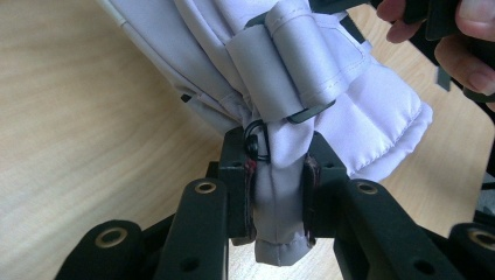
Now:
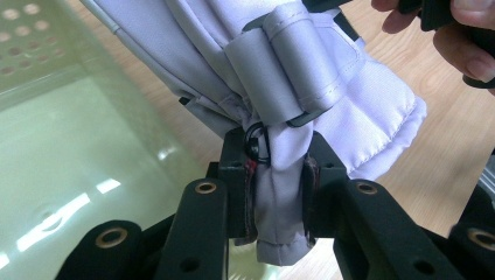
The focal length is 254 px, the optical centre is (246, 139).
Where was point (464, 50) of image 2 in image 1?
moved
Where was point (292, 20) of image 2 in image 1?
moved
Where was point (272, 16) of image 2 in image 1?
moved
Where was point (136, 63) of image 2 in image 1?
out of view
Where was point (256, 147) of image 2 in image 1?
moved
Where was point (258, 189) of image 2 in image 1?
moved
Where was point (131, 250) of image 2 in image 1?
on the gripper
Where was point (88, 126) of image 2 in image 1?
out of view
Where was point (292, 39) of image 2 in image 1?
moved
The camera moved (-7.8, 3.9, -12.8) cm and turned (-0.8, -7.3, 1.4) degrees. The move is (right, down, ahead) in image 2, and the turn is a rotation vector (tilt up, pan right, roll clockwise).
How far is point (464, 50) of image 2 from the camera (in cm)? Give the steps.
Same point in image 1: it moved, so can't triangulate
Depth by eye ~ 14.5 cm
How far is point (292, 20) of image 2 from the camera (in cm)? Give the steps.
Same point in image 1: it moved, so can't triangulate
Depth by eye ~ 7.2 cm
